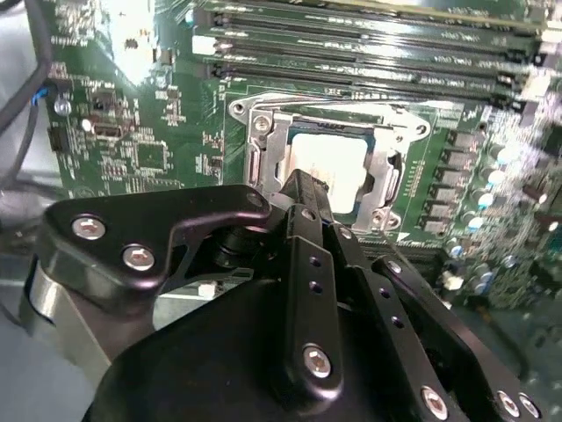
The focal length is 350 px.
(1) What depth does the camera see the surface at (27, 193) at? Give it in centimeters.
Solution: 21.5
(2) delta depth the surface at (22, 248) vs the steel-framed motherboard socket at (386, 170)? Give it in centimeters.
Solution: 4.9
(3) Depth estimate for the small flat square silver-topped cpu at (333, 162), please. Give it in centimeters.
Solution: 18.2
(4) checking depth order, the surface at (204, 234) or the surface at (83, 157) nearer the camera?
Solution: surface at (204, 234)
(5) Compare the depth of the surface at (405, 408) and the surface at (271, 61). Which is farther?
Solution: surface at (271, 61)
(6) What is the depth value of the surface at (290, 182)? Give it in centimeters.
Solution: 15.9
